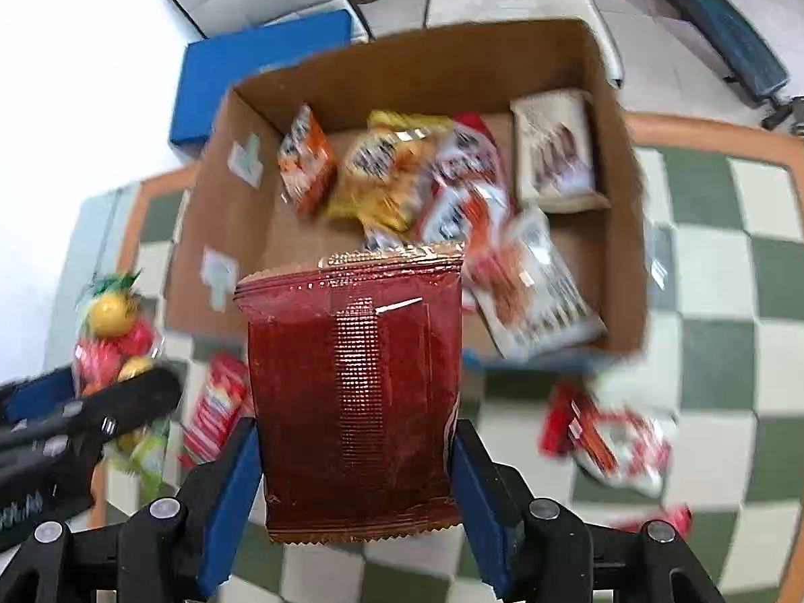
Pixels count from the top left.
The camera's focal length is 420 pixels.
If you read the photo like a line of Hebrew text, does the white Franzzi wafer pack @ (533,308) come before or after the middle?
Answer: Before
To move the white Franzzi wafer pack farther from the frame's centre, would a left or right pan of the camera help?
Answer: Left
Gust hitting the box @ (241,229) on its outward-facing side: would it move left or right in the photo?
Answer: Right
